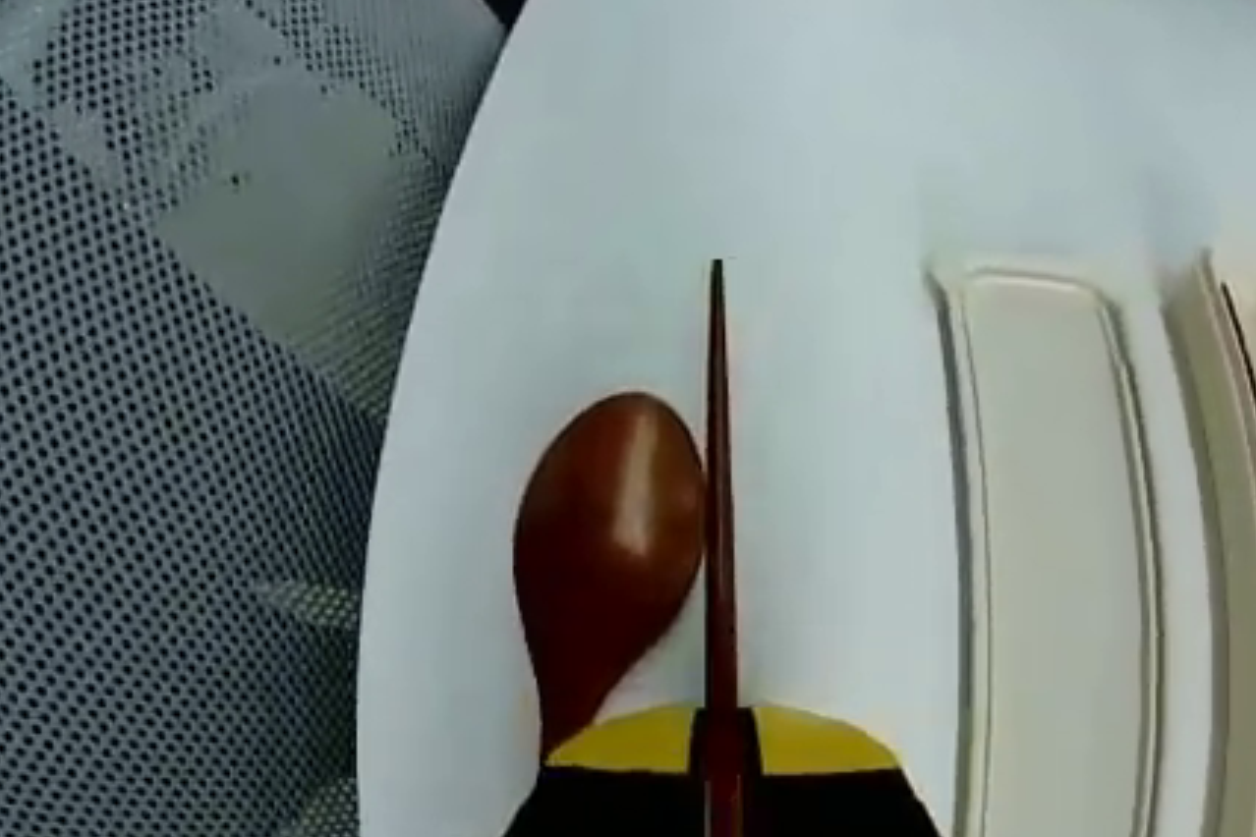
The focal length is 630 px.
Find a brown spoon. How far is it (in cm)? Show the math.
Position in the image: (608, 529)
Edges: (608, 399), (608, 694)
Size in the image = 694 - 399 = 295 px
True size ~ 6.4 cm
Depth = focal length * true size / size in the image = 630 * 6.4 / 295 = 13.7 cm
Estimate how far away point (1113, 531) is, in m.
0.133
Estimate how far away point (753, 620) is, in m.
0.131
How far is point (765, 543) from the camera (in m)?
0.136
